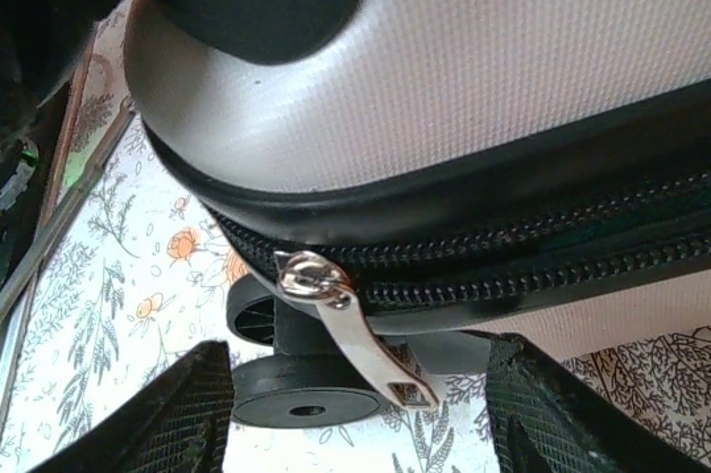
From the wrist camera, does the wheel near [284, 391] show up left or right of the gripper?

The wheel near [284, 391]? left.

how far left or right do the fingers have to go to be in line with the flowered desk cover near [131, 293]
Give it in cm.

12.2 cm to the left, approximately.

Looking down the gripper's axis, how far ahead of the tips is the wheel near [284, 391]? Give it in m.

Still 0.043 m.

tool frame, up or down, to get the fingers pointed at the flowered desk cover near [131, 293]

Move the gripper down.

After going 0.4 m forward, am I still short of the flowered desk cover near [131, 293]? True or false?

False.

